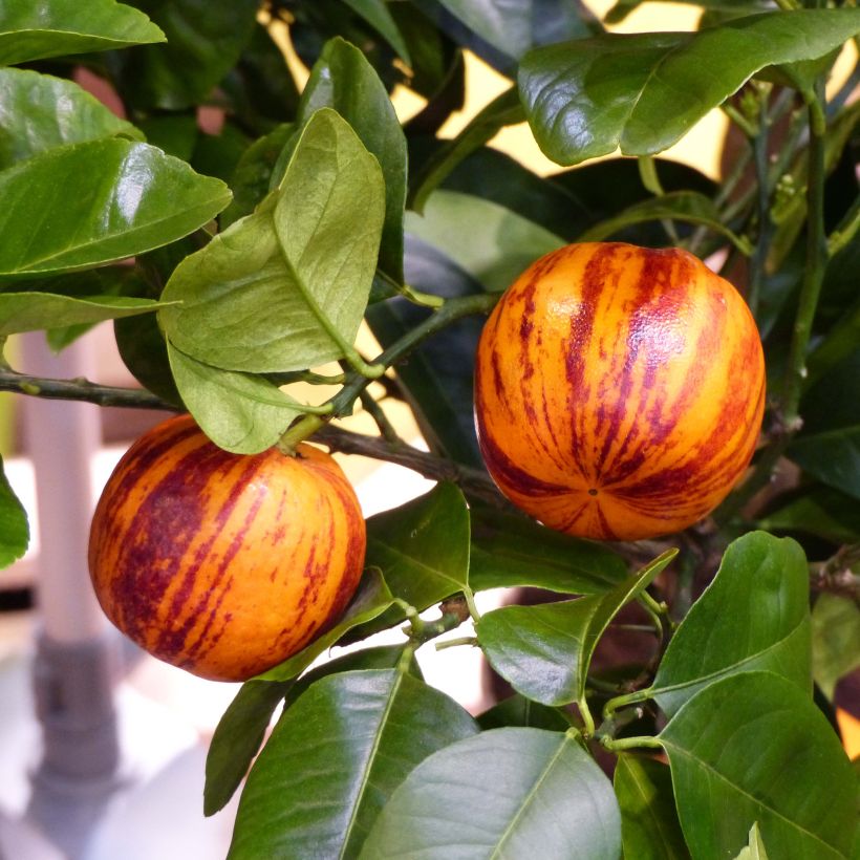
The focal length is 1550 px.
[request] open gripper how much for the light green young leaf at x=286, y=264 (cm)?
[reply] 4 cm
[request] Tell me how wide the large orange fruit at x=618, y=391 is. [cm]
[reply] 7 cm
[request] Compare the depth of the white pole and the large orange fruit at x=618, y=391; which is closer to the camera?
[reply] the large orange fruit
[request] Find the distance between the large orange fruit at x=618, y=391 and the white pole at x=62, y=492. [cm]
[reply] 35 cm
